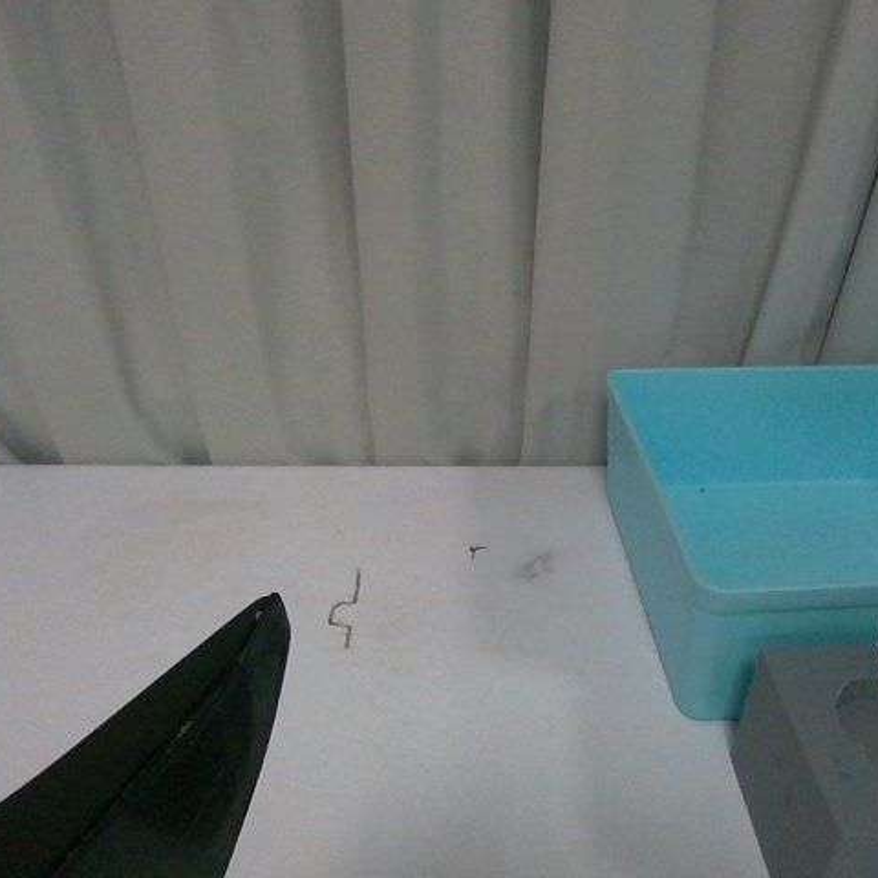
> Suppose the box located at (708, 606) moved straight down the image without any sideways drift. Would it end up in the left half of the frame? Return JSON.
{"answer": "no"}
> Should an alarm that triggers when the round-recess cube located at (833, 778) is right of the gripper in the camera view stay silent? Return JSON.
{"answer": "no"}
